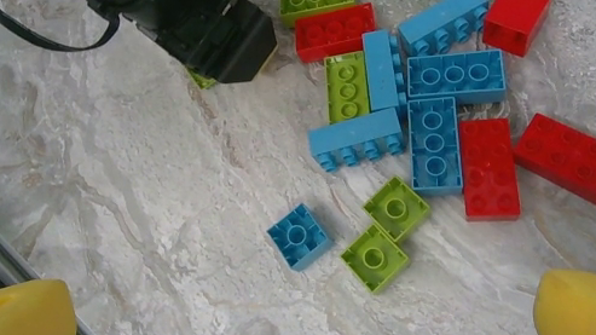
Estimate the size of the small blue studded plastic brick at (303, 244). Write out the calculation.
Physical size ≈ 3.5 cm
Edges: (284, 218), (315, 259)
Apparent size = sqrt((315 - 284)^2 + (259 - 218)^2) = 51 px
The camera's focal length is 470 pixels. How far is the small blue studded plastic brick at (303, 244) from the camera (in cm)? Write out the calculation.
Depth = focal length * physical size / apparent size = 470 * 3.5 / 51 = 32.3 cm
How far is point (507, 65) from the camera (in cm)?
34.1
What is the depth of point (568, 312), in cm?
8.3
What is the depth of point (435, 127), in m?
0.316
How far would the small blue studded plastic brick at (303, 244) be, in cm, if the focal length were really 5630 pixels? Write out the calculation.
Depth = focal length * physical size / apparent size = 5630 * 3.5 / 51 = 386.4 cm
